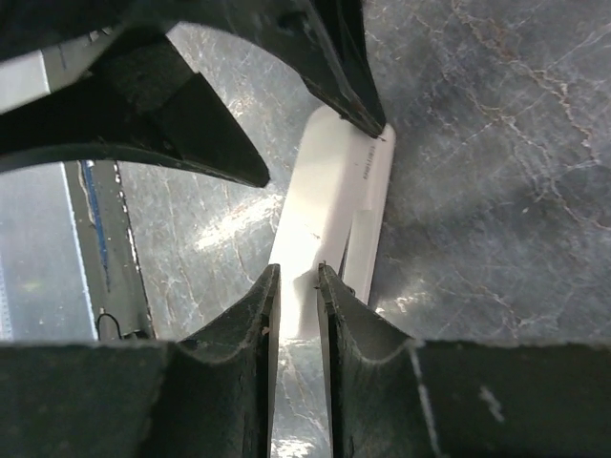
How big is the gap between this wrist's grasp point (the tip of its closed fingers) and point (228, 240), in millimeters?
125

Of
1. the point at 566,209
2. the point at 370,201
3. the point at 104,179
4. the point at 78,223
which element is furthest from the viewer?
the point at 78,223

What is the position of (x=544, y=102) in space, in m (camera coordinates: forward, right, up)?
(0.141, 0.092, 0.049)

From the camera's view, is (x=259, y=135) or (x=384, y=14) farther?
(x=259, y=135)

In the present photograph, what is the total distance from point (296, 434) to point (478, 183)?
0.603 ft

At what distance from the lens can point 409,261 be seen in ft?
0.590

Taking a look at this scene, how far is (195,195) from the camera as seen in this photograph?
0.938 feet

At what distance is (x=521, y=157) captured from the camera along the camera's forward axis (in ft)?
0.483

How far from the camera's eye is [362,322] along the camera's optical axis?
90mm

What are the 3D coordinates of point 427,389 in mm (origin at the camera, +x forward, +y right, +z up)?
(34, 11, -15)

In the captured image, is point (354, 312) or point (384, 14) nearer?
point (354, 312)

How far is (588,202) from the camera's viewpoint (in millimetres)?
135

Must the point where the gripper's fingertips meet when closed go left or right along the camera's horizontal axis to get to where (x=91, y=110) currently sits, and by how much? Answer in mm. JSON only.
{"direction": "left", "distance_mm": 71}

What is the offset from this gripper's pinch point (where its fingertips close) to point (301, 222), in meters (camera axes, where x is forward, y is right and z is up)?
(0.011, 0.001, 0.021)

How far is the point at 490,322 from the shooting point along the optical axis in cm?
15.8

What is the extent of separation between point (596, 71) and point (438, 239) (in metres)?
0.084

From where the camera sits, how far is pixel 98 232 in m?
0.393

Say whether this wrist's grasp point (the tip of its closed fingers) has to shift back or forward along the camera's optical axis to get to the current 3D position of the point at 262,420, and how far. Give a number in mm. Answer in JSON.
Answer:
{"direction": "back", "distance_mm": 70}

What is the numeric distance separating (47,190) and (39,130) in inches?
17.64

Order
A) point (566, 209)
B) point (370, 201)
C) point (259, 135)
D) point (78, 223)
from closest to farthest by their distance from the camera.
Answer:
1. point (566, 209)
2. point (370, 201)
3. point (259, 135)
4. point (78, 223)

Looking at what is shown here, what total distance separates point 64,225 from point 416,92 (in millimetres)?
449

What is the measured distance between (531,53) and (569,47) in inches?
0.47

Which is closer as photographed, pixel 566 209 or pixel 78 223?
pixel 566 209

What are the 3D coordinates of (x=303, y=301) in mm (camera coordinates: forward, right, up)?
(152, 0, -29)

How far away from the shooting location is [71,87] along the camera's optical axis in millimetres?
126

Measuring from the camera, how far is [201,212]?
0.281 meters

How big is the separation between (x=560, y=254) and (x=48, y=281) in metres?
0.576
